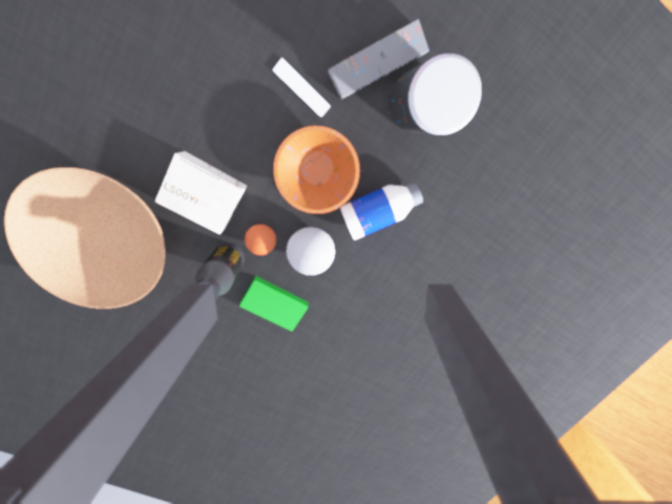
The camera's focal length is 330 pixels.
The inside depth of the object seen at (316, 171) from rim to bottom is 3.3 cm.
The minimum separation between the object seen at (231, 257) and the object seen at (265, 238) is 1.9 cm.
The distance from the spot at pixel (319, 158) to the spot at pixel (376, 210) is 10.4 cm.
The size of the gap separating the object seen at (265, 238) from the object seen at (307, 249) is 1.8 cm.
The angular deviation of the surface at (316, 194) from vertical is 41 deg.
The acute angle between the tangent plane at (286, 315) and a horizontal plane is 0 deg.
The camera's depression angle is 68 deg.
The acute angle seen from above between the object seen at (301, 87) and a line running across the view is 42 deg.
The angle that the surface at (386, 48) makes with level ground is 0 deg.
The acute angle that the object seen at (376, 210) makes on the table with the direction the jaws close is 23 deg.
